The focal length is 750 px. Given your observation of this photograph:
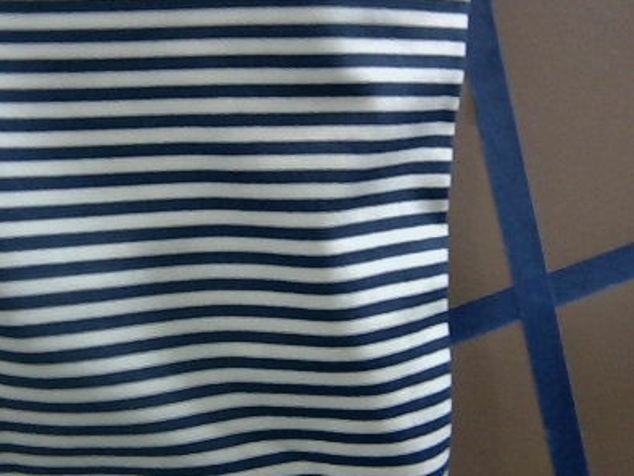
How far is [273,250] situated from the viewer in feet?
0.63

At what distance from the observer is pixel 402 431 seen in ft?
0.68

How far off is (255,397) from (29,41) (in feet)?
0.35

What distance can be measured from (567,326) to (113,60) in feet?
0.49

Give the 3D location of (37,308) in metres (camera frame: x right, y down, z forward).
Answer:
(-0.068, 0.017, 0.177)

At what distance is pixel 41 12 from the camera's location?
0.547ft

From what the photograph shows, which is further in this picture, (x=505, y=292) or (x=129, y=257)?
(x=505, y=292)

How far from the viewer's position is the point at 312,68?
7.23 inches

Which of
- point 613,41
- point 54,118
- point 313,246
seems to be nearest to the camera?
point 54,118

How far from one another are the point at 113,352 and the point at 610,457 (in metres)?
0.16

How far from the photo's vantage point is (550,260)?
0.22m

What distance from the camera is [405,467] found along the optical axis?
21.0 centimetres

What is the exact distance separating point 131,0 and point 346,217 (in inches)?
2.97

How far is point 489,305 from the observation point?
22.1cm

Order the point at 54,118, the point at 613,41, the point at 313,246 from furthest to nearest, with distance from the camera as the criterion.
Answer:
the point at 613,41
the point at 313,246
the point at 54,118

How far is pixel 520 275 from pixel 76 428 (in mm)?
130

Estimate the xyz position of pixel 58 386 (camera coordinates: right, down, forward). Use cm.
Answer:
(-6.4, 3.7, 18.3)

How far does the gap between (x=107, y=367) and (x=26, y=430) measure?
0.03 metres

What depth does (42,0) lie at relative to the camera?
16.6cm

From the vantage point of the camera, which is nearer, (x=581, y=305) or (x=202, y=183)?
(x=202, y=183)

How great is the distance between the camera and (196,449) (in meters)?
0.20

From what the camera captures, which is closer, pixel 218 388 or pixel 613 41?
pixel 218 388

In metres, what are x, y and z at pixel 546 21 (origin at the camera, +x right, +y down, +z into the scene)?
(0.063, -0.060, 0.210)
